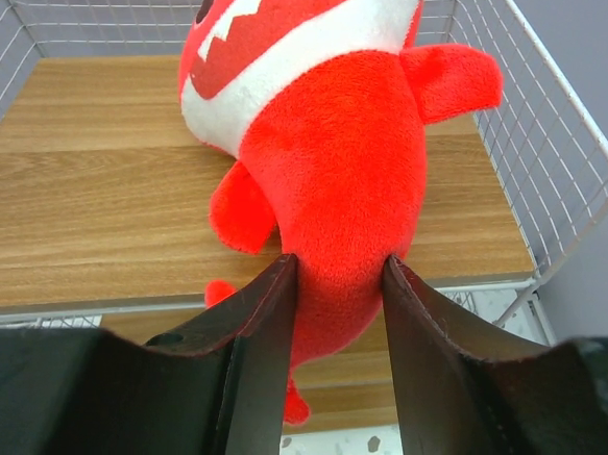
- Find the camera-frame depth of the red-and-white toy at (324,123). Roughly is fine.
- 13 centimeters
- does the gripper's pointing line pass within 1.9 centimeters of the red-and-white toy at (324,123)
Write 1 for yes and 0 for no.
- 0
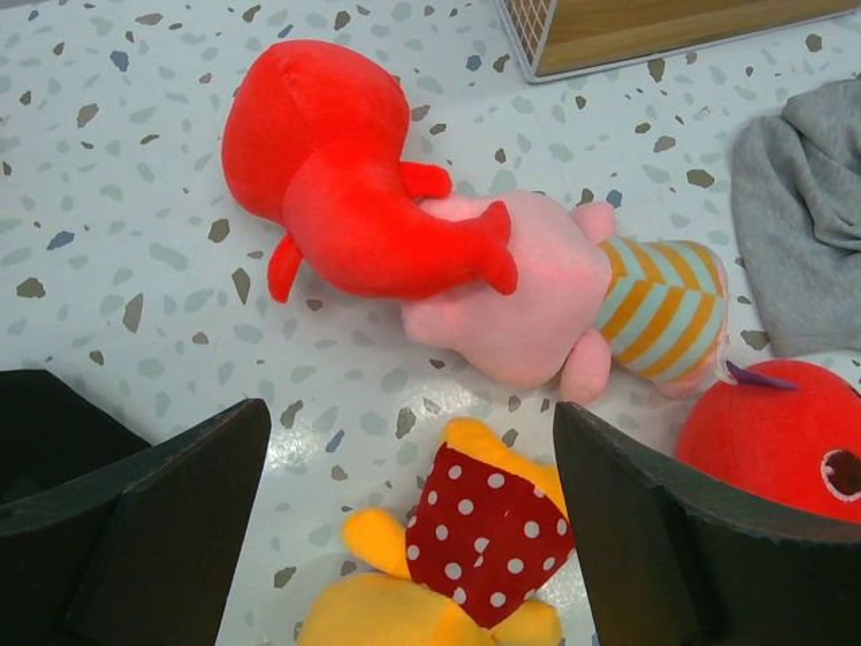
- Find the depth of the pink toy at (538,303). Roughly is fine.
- 28 centimeters
